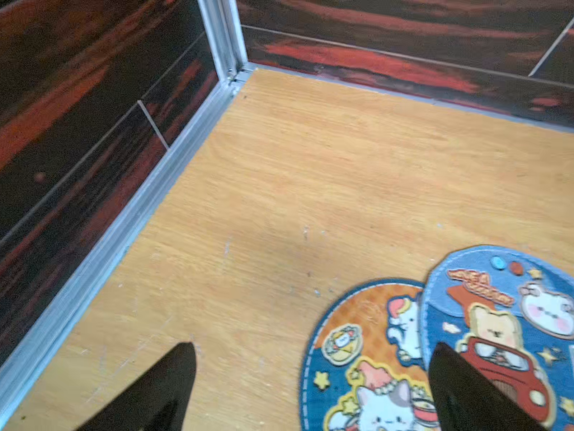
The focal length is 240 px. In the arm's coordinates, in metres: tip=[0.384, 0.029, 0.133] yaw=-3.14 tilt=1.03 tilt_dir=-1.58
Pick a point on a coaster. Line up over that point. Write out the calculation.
Coaster: pixel (364, 378)
Going straight down, the gripper lands at: (297, 365)
Offset right in the image ≈ 0.055 m
Offset up in the image ≈ -0.008 m
Image right, in the arm's axes = (cos(yaw), sin(yaw)) = (cos(-3.14), sin(-3.14)) = (-1.000, -0.002)
Image up, in the arm's axes = (-sin(yaw), cos(yaw)) = (0.002, -1.000)
Move = offset right · image right + offset up · image up = 0.055 · (-1.000, -0.002) + (-0.008) · (0.002, -1.000) = (-0.055, 0.008) m
Goal = tip + move = (0.384, 0.029) + (-0.055, 0.008) = (0.329, 0.037) m
Length of the move = √((-0.055)² + 0.008²) = 0.056 m
Lined up before moving (within 0.02 m)? 0.056 ≥ 0.02, so no
